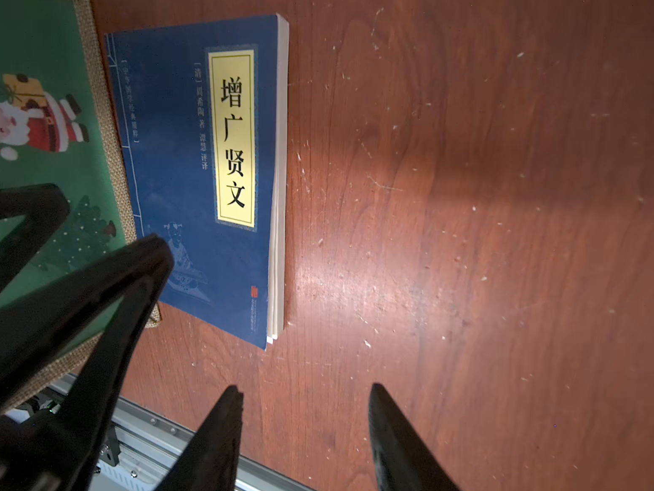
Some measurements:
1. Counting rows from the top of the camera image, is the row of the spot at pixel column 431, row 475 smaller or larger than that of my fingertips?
larger
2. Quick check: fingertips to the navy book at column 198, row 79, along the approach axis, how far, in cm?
12.8
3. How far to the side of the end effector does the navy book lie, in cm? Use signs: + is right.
-6.9
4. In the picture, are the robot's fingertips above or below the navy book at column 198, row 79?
below
